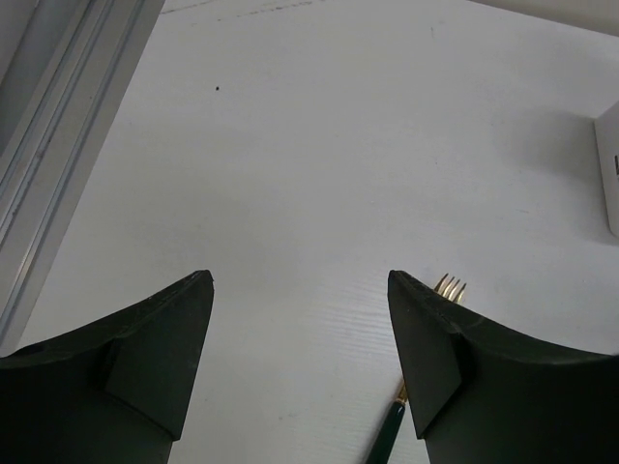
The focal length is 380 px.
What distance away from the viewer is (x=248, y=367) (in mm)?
285

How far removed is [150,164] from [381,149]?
0.213 metres

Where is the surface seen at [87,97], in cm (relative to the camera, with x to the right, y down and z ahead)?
(-22.0, -13.7, 36.6)

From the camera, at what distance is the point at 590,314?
0.333 meters

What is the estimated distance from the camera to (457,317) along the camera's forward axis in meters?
0.094

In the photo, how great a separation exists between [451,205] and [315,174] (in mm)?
130

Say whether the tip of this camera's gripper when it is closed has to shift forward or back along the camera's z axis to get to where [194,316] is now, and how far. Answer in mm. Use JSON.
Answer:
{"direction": "back", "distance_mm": 21}

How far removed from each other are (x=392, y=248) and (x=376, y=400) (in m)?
0.125

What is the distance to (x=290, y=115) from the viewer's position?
36.7cm

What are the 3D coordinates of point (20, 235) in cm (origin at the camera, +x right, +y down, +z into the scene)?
(-24.6, -0.2, 31.6)

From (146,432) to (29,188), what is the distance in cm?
33.1

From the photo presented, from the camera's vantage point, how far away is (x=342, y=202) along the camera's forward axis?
34.2 cm

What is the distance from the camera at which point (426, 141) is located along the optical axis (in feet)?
1.234

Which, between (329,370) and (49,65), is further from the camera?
(49,65)

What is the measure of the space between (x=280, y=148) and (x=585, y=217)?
0.305m

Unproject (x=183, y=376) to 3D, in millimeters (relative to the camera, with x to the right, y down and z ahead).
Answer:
(-40, 43, 117)

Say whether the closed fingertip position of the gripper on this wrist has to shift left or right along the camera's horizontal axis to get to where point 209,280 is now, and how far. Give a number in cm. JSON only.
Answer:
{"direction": "left", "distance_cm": 3.4}

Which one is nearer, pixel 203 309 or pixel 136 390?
pixel 136 390

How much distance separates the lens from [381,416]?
0.932ft

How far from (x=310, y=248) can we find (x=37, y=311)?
0.214m

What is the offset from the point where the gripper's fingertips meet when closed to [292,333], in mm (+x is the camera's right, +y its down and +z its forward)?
(-10, 60, 148)

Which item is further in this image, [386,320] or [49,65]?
[49,65]

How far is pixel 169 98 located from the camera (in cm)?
35.7

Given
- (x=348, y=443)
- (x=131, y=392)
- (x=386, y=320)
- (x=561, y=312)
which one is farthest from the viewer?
(x=561, y=312)

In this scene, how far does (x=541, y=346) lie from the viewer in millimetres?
73

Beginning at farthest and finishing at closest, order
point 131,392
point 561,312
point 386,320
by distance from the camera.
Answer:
point 561,312, point 386,320, point 131,392

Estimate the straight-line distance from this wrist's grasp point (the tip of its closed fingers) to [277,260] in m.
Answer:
0.168
